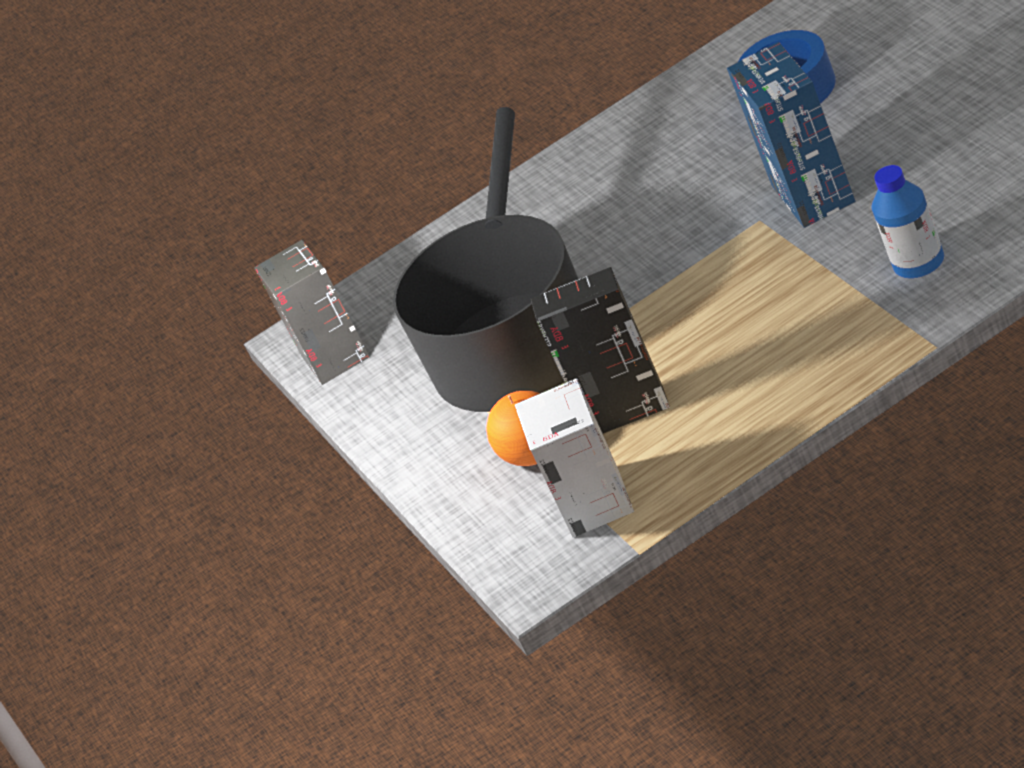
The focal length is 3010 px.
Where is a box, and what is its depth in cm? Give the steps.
Location: (312, 312)
Edge pixels: (280, 252), (344, 371)
Size in pixels = sqrt((344 - 280)^2 + (371 - 252)^2) = 135 px
Physical size ≈ 15.5 cm
Distance = focal length * physical size / size in pixels = 3010 * 15.5 / 135 = 345.6 cm
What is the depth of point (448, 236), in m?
3.361
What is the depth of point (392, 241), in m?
4.681
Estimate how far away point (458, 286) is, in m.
3.396
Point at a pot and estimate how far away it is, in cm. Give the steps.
Location: (483, 295)
Edge pixels: (393, 299), (559, 235)
Size in pixels = sqrt((559 - 393)^2 + (299 - 235)^2) = 178 px
Physical size ≈ 19.6 cm
Distance = focal length * physical size / size in pixels = 3010 * 19.6 / 178 = 331.4 cm
